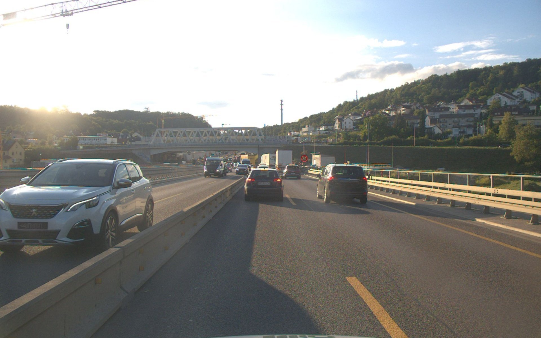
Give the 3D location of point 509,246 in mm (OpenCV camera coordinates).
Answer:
(4618, 1510, 8963)

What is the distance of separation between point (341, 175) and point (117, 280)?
14364 millimetres

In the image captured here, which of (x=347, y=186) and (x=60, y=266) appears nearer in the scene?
(x=60, y=266)

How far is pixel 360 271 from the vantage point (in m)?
6.76

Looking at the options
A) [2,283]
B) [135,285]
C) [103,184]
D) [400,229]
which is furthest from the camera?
[400,229]

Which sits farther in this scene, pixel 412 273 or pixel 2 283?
pixel 412 273

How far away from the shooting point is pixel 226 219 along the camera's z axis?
42.8ft

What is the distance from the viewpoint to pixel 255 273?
21.5ft

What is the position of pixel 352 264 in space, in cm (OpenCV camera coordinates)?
(123, 149, 720)

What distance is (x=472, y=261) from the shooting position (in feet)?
24.7

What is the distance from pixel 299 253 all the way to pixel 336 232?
9.38ft

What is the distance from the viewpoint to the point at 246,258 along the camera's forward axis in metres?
7.63

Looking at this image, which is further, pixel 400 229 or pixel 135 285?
pixel 400 229

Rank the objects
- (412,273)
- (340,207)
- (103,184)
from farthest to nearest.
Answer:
(340,207)
(103,184)
(412,273)

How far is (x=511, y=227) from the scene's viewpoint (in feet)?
39.3

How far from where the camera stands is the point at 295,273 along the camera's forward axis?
6.58 meters

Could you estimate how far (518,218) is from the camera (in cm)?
1301

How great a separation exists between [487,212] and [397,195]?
29.3 feet

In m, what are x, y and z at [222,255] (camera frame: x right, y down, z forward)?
(-0.90, 1.46, 7.83)

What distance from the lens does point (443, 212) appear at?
15.8m

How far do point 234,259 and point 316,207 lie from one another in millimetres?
9948

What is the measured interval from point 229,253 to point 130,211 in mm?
2354

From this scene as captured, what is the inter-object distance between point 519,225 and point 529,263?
15.5 ft
